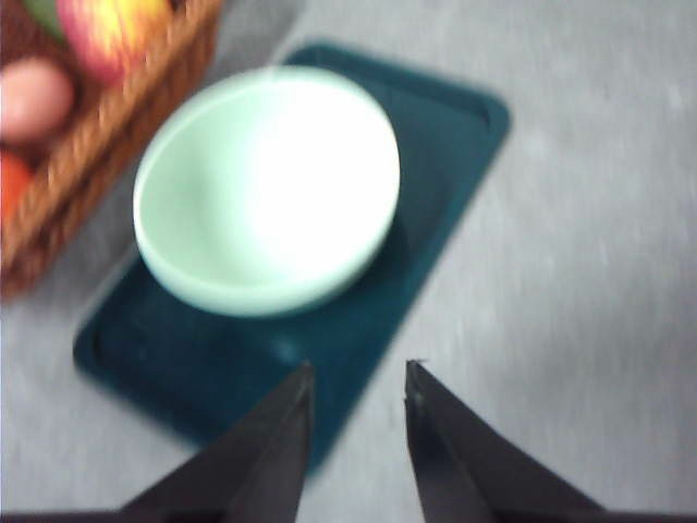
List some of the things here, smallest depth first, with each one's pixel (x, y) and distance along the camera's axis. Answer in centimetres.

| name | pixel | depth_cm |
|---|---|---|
| dark teal tray | [195, 371] | 27.0 |
| brown wicker basket | [108, 128] | 27.3 |
| orange-red fruit | [15, 177] | 28.7 |
| light green bowl | [271, 191] | 29.0 |
| red and yellow apple | [108, 38] | 29.3 |
| brown egg | [37, 96] | 31.7 |

